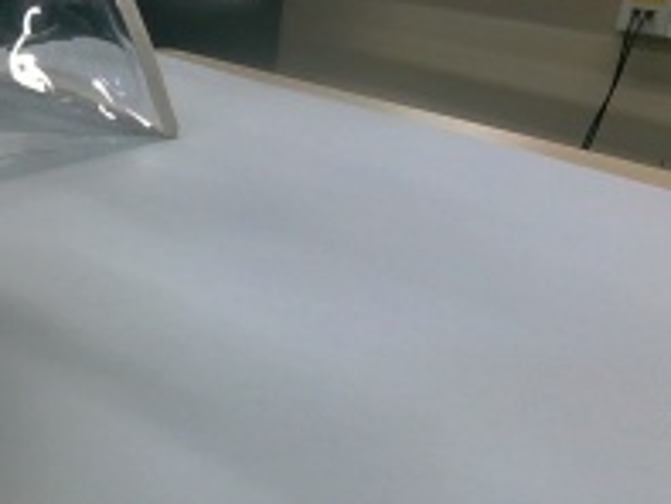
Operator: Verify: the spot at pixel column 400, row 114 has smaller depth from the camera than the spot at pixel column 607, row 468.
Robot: No
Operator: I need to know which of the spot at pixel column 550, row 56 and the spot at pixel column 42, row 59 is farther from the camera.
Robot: The spot at pixel column 550, row 56
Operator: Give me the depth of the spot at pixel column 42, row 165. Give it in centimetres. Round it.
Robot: 40 cm
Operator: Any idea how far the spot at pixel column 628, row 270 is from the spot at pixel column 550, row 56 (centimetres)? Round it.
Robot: 119 cm
